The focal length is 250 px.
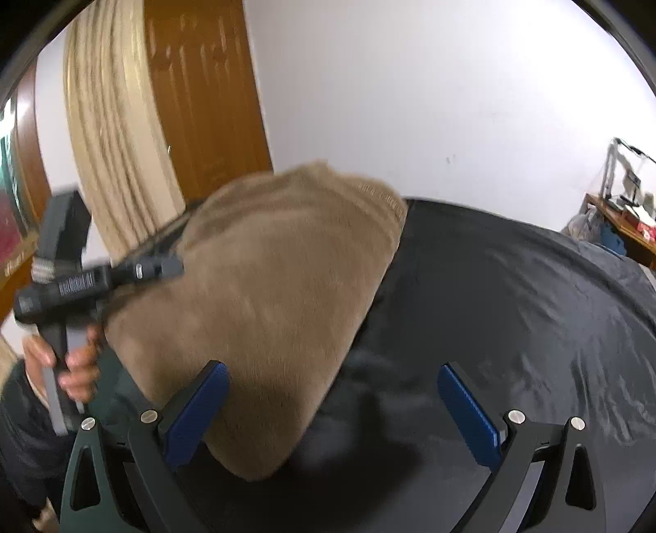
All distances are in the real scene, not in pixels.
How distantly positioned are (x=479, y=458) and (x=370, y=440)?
0.356ft

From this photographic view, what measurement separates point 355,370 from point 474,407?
13.6 centimetres

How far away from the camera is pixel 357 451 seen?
0.150 metres

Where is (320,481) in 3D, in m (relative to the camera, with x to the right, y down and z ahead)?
(-0.007, 0.134, 0.134)

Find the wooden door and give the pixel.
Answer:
(205,94)

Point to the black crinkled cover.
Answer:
[513,295]

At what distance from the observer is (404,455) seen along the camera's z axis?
0.470 feet

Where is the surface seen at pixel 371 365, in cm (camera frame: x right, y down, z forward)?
(3.5, 6.7, 20.3)

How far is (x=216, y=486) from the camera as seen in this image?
130 mm

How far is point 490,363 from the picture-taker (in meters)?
0.180

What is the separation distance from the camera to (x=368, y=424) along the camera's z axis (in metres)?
0.166

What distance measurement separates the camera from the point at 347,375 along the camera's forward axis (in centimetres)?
20.0

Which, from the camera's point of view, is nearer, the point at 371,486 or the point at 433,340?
the point at 371,486

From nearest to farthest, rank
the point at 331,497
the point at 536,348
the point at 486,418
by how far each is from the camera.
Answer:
the point at 486,418
the point at 331,497
the point at 536,348

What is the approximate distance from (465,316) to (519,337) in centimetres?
6.4

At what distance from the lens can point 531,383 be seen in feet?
0.510

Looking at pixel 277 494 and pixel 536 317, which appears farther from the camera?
pixel 536 317

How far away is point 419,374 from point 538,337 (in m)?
0.139

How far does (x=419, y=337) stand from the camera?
0.217m
